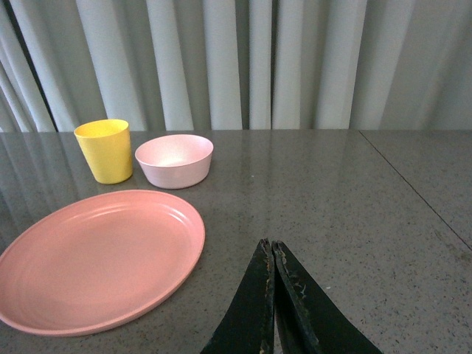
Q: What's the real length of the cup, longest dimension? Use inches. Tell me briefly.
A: I'd guess 4.0 in.
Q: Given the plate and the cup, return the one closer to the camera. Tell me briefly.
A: Should be the plate.
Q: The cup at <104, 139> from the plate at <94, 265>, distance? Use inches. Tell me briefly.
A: roughly 7.2 in
